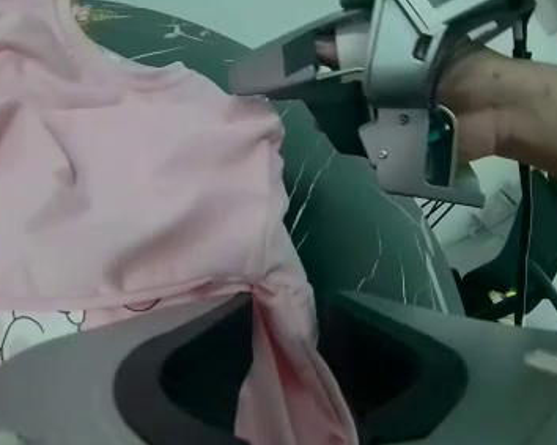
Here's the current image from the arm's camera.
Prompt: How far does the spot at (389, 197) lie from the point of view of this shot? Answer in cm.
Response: ~26.1 centimetres

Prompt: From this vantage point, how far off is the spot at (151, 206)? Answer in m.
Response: ~0.112 metres

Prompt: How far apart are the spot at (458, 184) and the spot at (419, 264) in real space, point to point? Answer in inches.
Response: ~5.0 inches

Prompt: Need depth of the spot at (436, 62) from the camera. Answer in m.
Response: ~0.074 metres

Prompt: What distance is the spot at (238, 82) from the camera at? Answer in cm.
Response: ~14.7 centimetres

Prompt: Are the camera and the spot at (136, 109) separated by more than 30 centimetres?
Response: No

